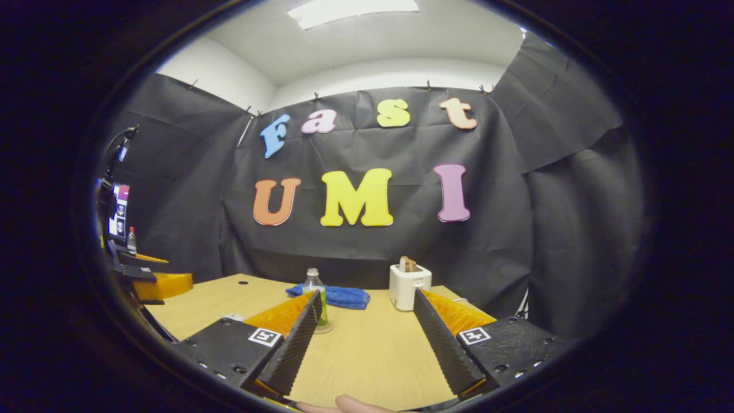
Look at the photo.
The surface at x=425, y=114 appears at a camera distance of 34.8 inches.
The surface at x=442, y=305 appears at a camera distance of 4.4 inches.
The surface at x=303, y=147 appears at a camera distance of 38.4 inches.
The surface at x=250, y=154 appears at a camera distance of 40.9 inches.
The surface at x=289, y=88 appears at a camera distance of 69.2 inches.
